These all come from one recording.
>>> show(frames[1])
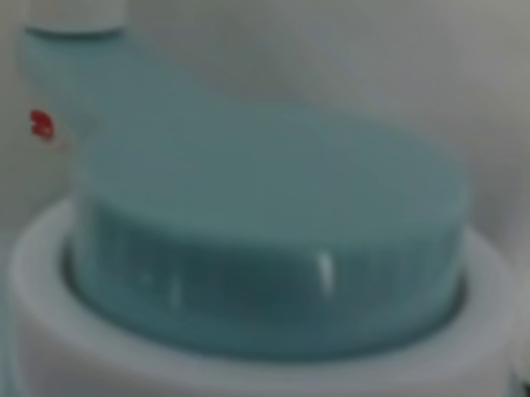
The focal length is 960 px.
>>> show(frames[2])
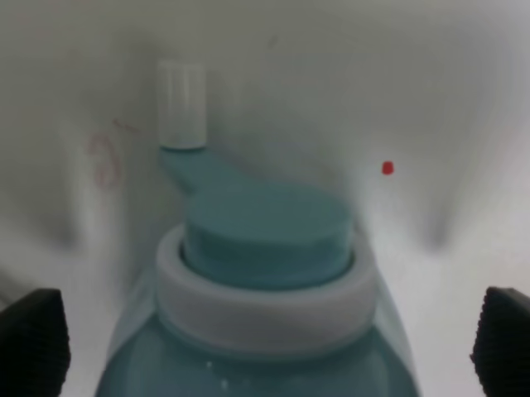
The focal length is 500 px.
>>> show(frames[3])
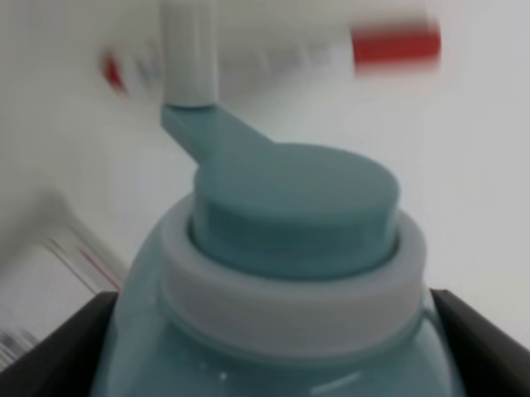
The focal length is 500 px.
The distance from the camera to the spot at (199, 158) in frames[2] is 13.9 centimeters.
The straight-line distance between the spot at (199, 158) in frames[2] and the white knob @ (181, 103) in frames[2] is 1.6 centimeters.
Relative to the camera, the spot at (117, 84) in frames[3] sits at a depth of 22.2 centimeters.
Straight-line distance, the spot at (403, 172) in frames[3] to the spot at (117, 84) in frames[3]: 13.9 centimeters.
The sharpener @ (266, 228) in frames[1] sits 13.1 centimeters from the camera.
